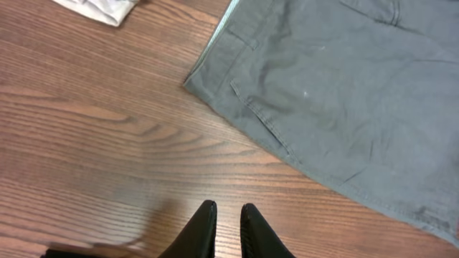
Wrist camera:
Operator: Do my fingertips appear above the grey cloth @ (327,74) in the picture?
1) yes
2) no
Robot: 2) no
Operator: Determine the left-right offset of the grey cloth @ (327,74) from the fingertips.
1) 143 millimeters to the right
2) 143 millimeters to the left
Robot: 1) 143 millimeters to the right
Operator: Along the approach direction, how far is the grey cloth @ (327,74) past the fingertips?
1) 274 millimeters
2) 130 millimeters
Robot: 1) 274 millimeters
